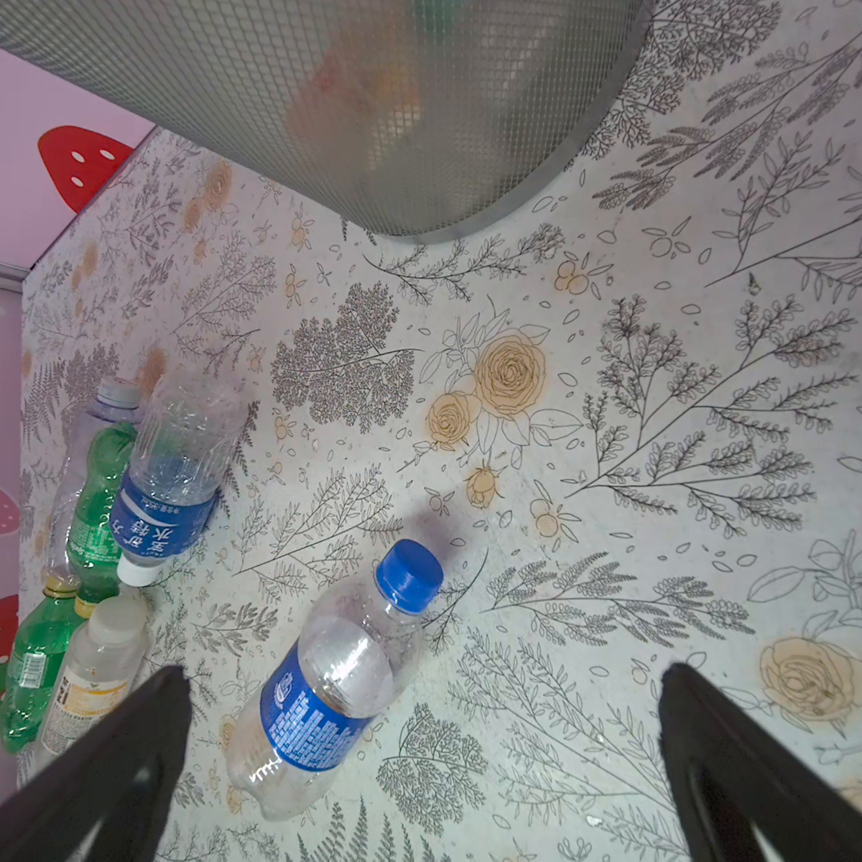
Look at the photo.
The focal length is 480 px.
If a zoomed-in crop is centered on the green bottle at pixel (95,552) and I want it on the blue-capped bottle at pixel (344,672) instead, which way do I slide the crop, right or left? right
For which would a laser rangefinder at the camera measure a longer light flight time: the green bottle at pixel (95,552) or the blue-capped bottle at pixel (344,672)? the green bottle
If you numbered the blue-capped bottle at pixel (344,672) and the green bottle at pixel (95,552) from right to left, which would get number 1: the blue-capped bottle at pixel (344,672) or the green bottle at pixel (95,552)? the blue-capped bottle
To touch the green bottle at pixel (95,552), would the camera have to travel farther than the blue-capped bottle at pixel (344,672) is from it? yes
